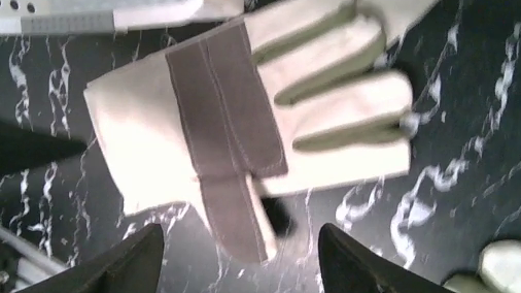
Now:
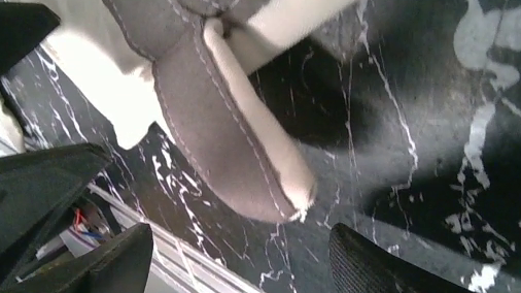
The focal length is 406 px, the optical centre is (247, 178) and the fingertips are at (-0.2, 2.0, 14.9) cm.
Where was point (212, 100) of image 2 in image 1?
[240, 204]
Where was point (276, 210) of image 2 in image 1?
[257, 256]
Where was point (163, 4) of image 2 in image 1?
[227, 159]
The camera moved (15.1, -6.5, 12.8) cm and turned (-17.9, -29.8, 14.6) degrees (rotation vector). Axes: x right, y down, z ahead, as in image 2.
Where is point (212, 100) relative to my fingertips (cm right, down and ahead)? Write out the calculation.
In image 1: (240, 204)
Lens distortion: small
Without the rotation = (240, 204) rotated by (17.9, 29.8, -14.6) degrees = (463, 38)
Disparity in x = 463 - 212 = 251 px
Pixels from centre = 463 - 247 = 216 px
Depth = (focal length × move right - pixels from centre × move ahead) / disparity = (406 × 15.1 - 216 × 12.8) / 251 = (6130.6 - 2764.8) / 251 = 3365.8 / 251 = 13.4 cm
Right of the camera = (x - centre x) × depth / focal length = (212 - 247) × 13.4 / 406 = -1.2 cm
Down from the camera = (y - centre y) × depth / focal length = (100 - 178) × 13.4 / 406 = -2.6 cm
From the fingertips = (right, down, depth) - fingertips = (-1.2, -2.6, 13.4) - (-0.2, 2.0, 14.9) = (-1.0, -4.6, -1.5) cm
Between the fingers? no
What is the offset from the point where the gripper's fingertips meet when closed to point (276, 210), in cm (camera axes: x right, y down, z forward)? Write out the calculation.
In image 1: (257, 256)
Lens distortion: small
Without the rotation = (257, 256) rotated by (17.9, 29.8, -14.6) degrees = (497, 92)
Disparity in x = 497 - 276 = 221 px
Pixels from centre = 497 - 247 = 250 px
Depth = (focal length × move right - pixels from centre × move ahead) / disparity = (406 × 15.1 - 250 × 12.8) / 221 = (6130.6 - 3200) / 221 = 2930.6 / 221 = 13.3 cm
Right of the camera = (x - centre x) × depth / focal length = (276 - 247) × 13.3 / 406 = 1.0 cm
Down from the camera = (y - centre y) × depth / focal length = (210 - 178) × 13.3 / 406 = 1.0 cm
From the fingertips = (right, down, depth) - fingertips = (1.0, 1.0, 13.3) - (-0.2, 2.0, 14.9) = (1.2, -1.0, -1.6) cm
Between the fingers? no
